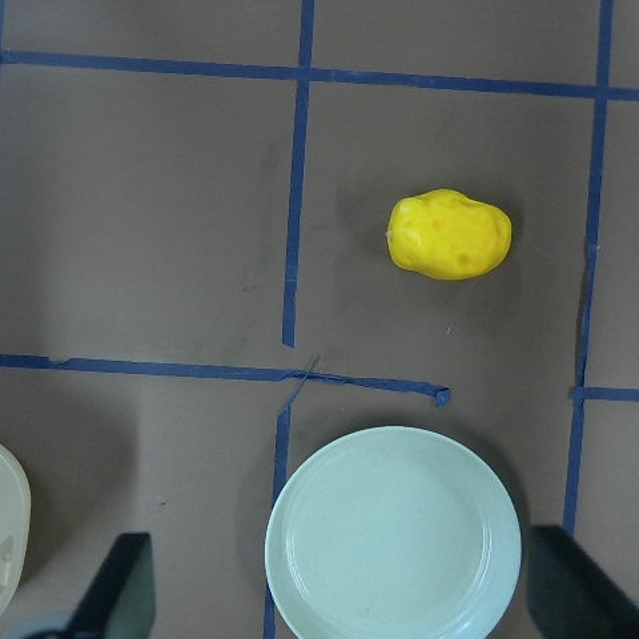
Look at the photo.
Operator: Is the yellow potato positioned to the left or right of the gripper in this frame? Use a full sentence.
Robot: To line up with the yellow potato, the gripper must shift right.
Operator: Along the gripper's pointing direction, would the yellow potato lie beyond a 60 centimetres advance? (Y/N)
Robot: N.
